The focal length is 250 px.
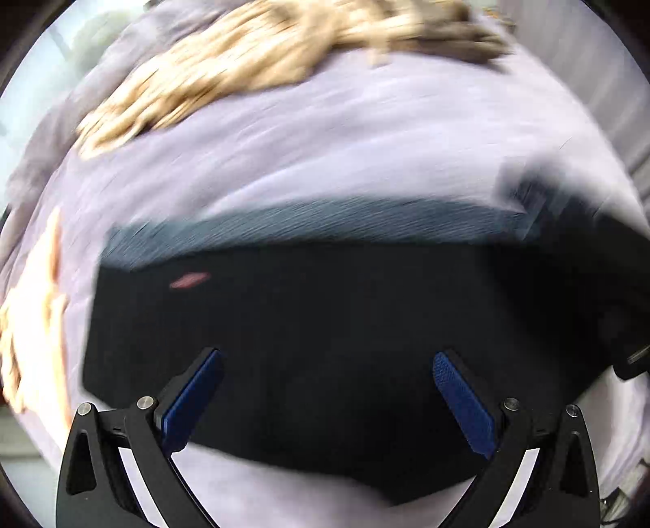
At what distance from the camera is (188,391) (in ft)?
0.256

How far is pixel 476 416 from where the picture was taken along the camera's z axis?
62 millimetres

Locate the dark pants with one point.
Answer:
(325, 305)

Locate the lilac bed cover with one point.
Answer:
(365, 142)

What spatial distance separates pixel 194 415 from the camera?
7.8 cm

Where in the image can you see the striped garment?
[243,68]

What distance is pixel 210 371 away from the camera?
0.102 meters

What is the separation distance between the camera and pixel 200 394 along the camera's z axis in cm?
8.8

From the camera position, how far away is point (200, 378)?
0.300 ft
